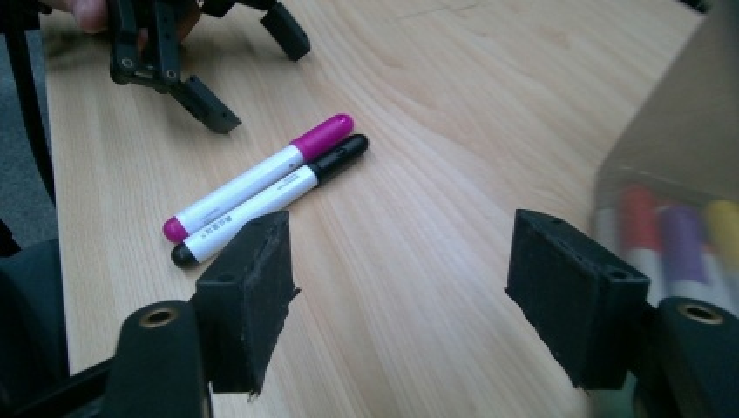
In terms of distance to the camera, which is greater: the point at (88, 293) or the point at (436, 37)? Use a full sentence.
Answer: Comparing the point at (88, 293) with the point at (436, 37), the object at greater depth is the point at (436, 37).
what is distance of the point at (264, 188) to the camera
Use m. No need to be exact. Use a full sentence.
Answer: The point at (264, 188) sits 0.22 m from the camera.
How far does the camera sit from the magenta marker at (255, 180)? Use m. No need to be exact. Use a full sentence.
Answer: From the look of it, the magenta marker at (255, 180) is 0.22 m from the camera.
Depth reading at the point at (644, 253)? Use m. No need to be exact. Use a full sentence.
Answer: From where the picture was taken, the point at (644, 253) is about 0.19 m away.
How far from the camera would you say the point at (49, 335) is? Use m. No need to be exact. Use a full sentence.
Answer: The point at (49, 335) lies at roughly 0.23 m from the camera.
